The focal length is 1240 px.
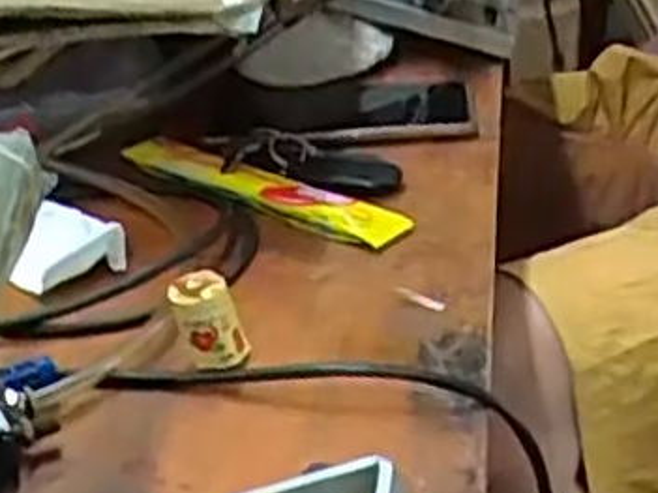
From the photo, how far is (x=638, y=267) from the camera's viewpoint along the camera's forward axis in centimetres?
75.5

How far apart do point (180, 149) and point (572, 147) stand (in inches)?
20.85

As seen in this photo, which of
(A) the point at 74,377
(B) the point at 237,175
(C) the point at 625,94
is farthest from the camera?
(C) the point at 625,94

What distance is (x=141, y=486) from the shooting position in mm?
471

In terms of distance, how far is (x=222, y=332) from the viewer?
1.750 ft

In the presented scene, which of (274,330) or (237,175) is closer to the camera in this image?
(274,330)

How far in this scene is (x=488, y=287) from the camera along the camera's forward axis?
596 millimetres

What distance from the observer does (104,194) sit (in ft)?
2.261

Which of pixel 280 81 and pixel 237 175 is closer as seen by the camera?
pixel 237 175

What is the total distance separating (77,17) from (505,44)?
341 millimetres

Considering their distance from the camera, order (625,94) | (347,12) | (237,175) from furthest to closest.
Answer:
(625,94), (347,12), (237,175)

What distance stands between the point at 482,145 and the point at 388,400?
0.271 meters

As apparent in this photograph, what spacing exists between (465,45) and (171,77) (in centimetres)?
22.3

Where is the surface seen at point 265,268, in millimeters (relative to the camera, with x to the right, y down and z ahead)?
(-32, 11, 624)

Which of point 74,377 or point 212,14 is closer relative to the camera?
point 74,377

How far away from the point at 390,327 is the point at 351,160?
18.6 centimetres

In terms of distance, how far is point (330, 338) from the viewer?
56.1 cm

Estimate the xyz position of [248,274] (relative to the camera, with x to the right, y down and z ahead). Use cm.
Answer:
(-4.0, 1.4, 61.7)

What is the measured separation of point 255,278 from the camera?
61.2 cm

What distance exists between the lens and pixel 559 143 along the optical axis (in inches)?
45.94

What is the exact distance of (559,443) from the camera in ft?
2.398

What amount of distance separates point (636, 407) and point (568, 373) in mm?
53

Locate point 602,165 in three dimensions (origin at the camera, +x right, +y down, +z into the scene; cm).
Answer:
(25.0, -7.4, 115.0)
